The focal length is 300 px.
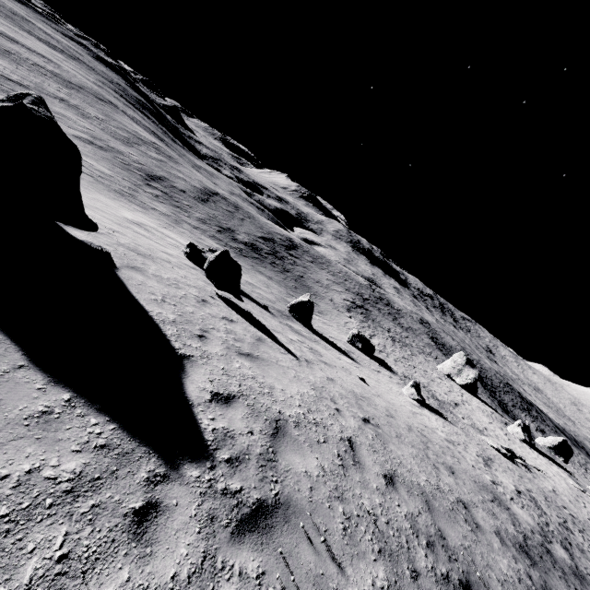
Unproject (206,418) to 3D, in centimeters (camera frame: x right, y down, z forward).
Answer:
(-133, 184, 442)

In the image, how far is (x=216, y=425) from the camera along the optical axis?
442cm

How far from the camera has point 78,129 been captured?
121 ft

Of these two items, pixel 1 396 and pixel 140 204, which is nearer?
pixel 1 396

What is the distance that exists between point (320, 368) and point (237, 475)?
726 centimetres

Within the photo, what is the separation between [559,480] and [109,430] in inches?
1327

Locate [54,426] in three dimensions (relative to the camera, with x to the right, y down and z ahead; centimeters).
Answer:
(-242, 132, 297)

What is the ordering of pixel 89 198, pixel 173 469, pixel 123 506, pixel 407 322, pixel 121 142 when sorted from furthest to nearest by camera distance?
pixel 407 322 → pixel 121 142 → pixel 89 198 → pixel 173 469 → pixel 123 506

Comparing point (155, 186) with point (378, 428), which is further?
point (155, 186)

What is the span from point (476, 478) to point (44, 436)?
44.8 feet

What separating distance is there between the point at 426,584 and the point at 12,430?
5.76 metres

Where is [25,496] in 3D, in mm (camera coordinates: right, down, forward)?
(-2171, 1622, 2375)

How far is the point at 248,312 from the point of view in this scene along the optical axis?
12.4m

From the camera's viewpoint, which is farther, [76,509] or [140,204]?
[140,204]

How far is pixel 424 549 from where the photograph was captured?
5074 mm

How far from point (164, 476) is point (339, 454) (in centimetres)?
372

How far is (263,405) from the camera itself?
5.68 meters

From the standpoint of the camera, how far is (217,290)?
12.8m

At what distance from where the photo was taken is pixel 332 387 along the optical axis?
9555 mm

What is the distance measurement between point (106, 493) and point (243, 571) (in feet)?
5.03

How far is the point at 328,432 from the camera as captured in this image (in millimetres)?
6332

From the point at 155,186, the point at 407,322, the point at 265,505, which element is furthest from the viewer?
the point at 407,322

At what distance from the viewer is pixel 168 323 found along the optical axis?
6297 millimetres
